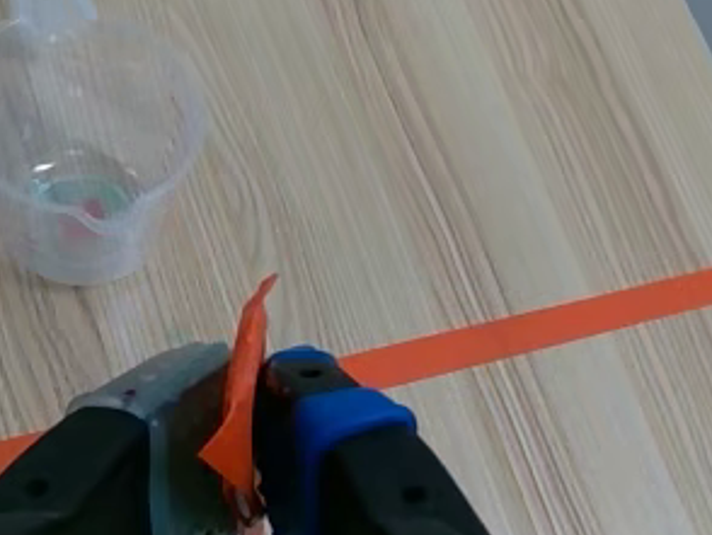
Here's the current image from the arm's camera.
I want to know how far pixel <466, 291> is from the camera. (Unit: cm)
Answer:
The depth is 48.3cm.
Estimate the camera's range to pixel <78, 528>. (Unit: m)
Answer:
Its depth is about 0.084m.
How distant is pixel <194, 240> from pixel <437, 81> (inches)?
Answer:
Roughly 6.7in in a straight line.
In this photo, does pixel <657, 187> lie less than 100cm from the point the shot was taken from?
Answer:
yep
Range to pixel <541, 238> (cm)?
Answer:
Depth: 51.0cm.
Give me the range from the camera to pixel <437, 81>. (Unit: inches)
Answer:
Around 21.0in.
